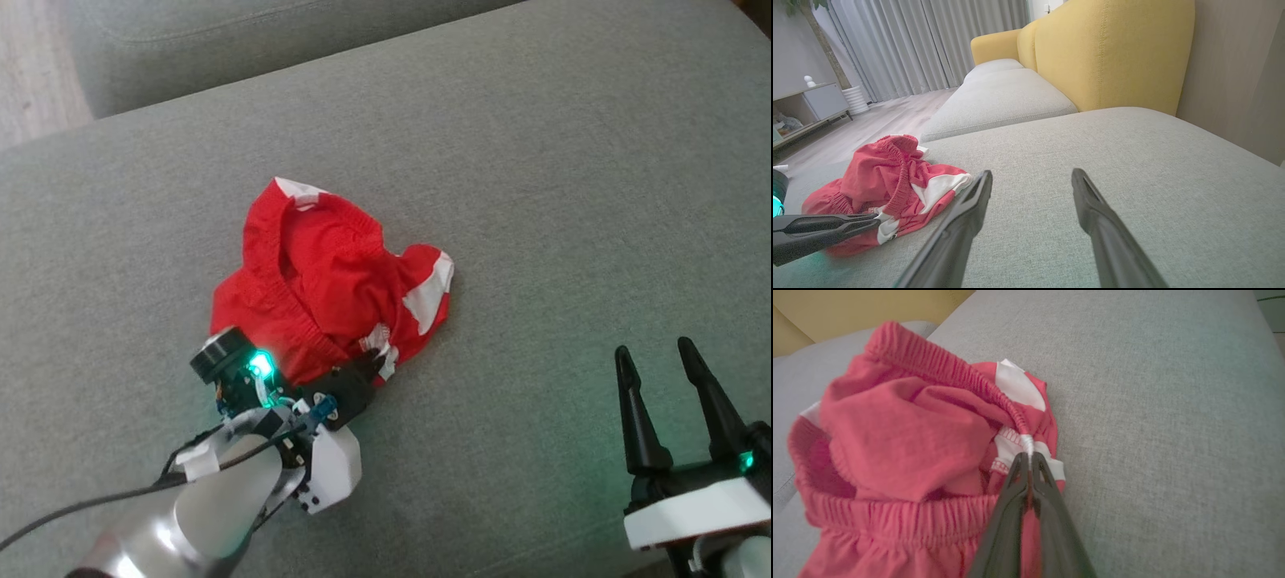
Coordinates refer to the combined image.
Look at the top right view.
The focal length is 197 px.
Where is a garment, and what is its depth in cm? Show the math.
Pixel: (892, 179)
Endpoints: (850, 162), (916, 230)
Apparent size = √((916 − 850)² + (230 − 162)²) = 95 px
True size ≈ 11.0 cm
Depth = focal length × true size ÷ apparent size = 197 × 11.0 ÷ 95 = 22.8 cm
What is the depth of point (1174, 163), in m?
0.270
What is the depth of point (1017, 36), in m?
2.460
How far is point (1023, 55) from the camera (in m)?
1.993
